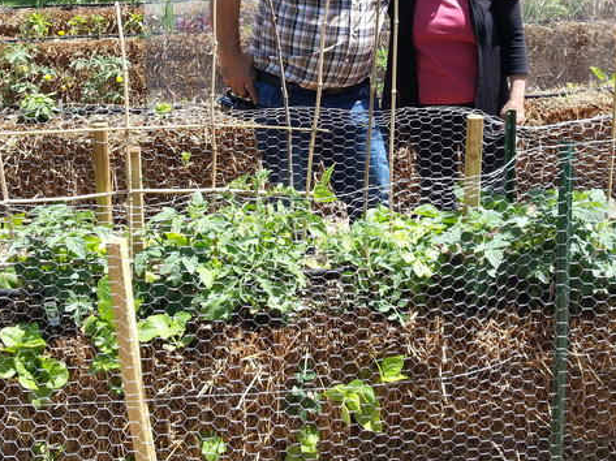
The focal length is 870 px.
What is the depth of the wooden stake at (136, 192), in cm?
276.6
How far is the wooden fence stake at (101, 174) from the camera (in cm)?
312.3
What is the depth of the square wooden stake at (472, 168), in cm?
310.2
